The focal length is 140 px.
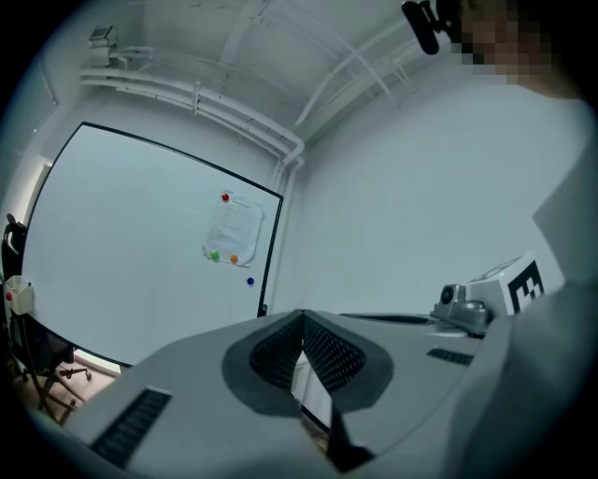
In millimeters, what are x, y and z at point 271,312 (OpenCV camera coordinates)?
(-303, 750, 1369)

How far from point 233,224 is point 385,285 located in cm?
94.5

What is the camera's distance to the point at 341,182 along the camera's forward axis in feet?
4.51

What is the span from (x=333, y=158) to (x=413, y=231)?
1.30 meters

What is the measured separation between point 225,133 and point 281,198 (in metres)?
1.52

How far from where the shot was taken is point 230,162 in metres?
1.40

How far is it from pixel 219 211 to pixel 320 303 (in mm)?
1065

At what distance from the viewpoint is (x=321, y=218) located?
146.3 centimetres

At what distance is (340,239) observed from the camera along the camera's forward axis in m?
1.21

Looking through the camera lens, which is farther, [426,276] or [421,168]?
[421,168]

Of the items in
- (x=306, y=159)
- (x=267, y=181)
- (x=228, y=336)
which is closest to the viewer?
(x=228, y=336)

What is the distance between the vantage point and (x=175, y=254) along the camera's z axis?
1.332 ft

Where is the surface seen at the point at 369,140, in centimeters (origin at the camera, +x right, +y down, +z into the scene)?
(71.2, -103.0, 119.4)

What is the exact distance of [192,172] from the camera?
465mm

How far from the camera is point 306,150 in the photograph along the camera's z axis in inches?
82.41

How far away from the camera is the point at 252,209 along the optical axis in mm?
621

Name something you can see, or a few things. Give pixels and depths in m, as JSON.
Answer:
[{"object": "red magnet", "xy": [226, 198], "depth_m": 0.551}, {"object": "blue magnet", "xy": [249, 280], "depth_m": 0.570}]
